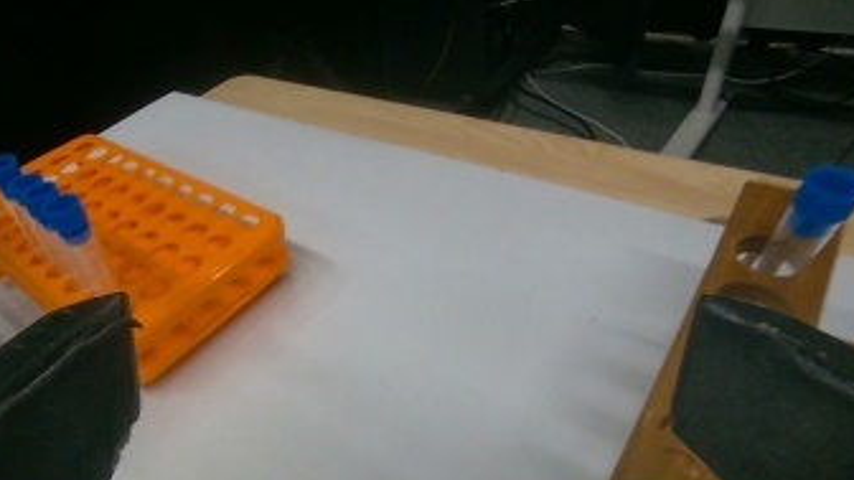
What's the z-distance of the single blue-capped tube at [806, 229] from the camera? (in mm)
about 176mm
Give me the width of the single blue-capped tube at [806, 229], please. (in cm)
about 1.5cm
